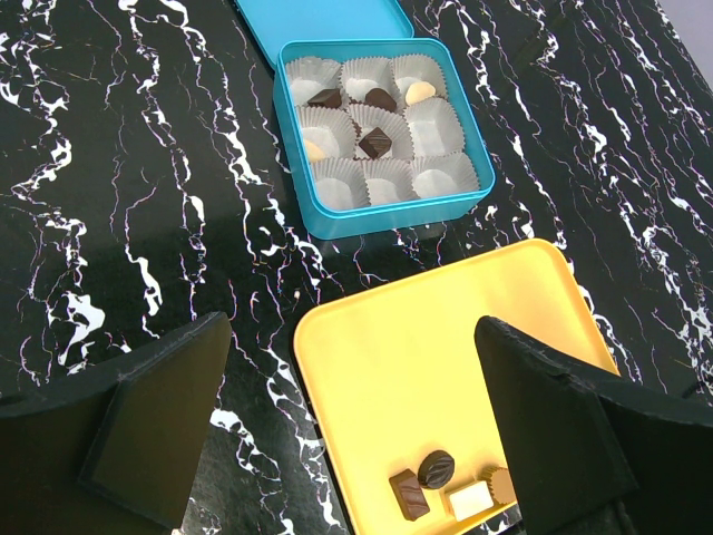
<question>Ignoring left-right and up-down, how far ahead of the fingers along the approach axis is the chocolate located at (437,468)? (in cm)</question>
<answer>2.9</answer>
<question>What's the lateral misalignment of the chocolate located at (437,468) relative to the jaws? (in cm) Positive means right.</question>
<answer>6.9</answer>
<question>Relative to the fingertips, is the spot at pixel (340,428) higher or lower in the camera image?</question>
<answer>lower</answer>
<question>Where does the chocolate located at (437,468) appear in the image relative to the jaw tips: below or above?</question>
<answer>below</answer>
